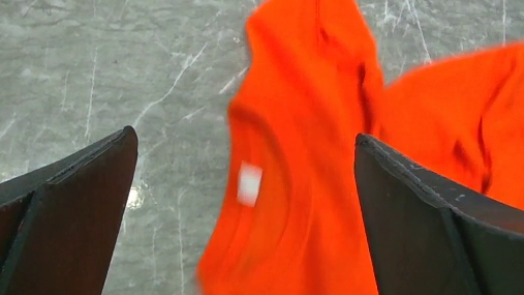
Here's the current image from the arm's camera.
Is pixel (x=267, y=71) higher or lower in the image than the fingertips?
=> Higher
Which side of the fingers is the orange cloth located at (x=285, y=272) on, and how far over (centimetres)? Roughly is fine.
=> right 3
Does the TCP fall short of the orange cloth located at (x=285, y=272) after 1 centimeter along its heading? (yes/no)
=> Yes
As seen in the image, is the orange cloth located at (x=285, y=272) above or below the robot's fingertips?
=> Below
